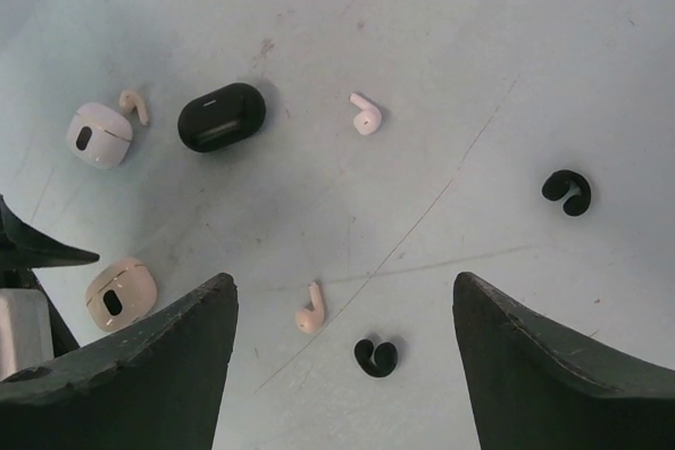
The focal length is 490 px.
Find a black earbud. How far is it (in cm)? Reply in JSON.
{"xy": [556, 188], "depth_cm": 27.2}
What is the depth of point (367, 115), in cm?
31.0
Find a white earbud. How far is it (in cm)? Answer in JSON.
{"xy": [369, 117], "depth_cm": 30.9}
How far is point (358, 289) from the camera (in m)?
0.310
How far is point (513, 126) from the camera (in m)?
0.291
